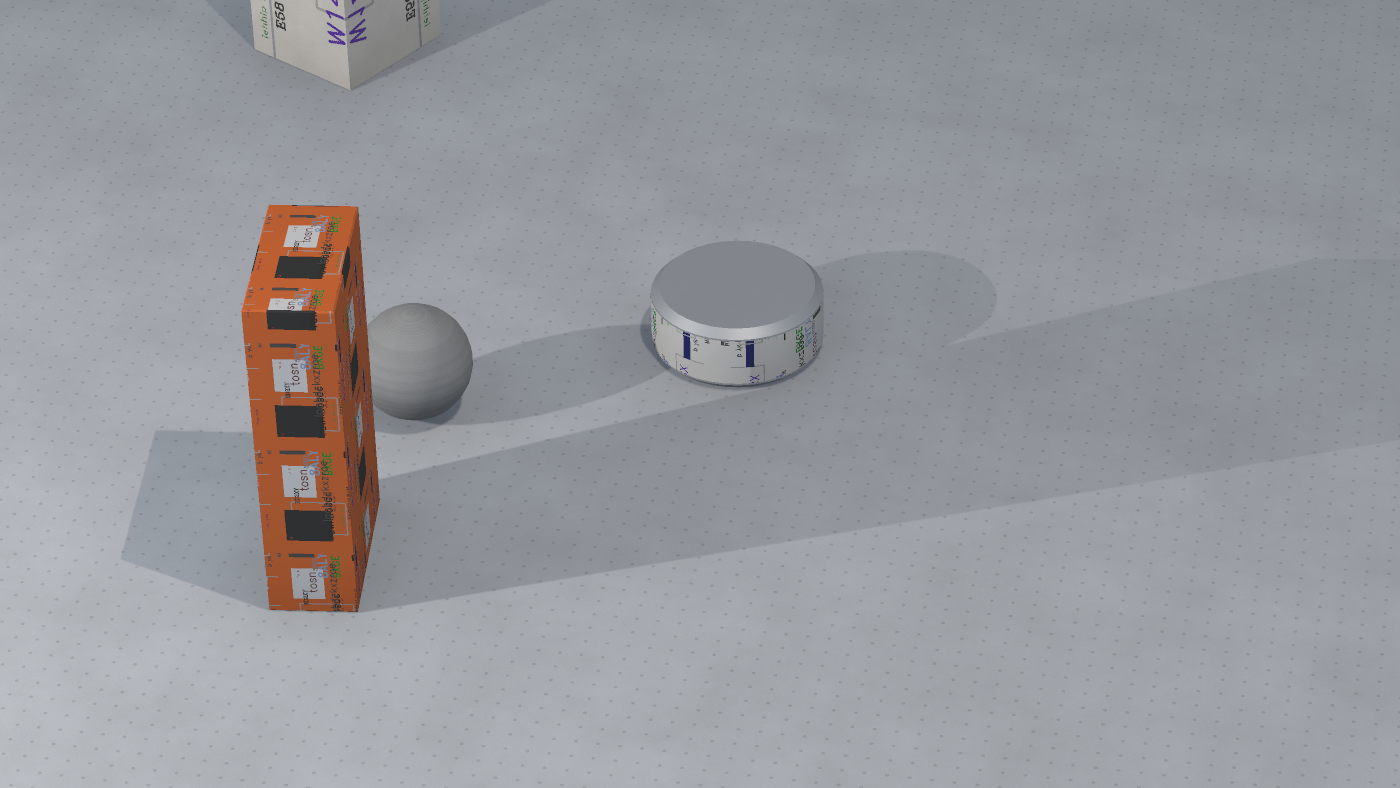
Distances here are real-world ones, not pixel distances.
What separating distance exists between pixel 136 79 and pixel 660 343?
15.76 inches

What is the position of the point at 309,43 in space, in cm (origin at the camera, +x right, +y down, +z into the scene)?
(-21.3, -19.1, 229.1)

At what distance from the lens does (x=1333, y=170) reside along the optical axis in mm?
2209

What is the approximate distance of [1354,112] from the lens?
2256 mm

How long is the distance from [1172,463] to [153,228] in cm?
55.1

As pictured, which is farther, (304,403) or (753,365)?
(753,365)

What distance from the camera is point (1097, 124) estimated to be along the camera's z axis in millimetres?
2250

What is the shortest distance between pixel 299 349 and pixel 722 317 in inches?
11.09

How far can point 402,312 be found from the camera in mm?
2015

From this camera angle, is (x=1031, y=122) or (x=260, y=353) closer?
(x=260, y=353)

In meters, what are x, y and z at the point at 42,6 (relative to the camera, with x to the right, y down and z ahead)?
(-0.370, -0.218, 2.367)

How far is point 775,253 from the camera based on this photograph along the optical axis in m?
2.090

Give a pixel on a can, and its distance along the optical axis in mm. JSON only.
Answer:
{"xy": [737, 313], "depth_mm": 2048}

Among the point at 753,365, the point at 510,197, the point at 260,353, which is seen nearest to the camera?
the point at 260,353

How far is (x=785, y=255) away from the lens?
6.852 ft

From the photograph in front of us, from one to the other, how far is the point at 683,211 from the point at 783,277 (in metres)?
0.129

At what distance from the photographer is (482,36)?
233.3 cm

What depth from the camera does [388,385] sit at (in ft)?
6.583
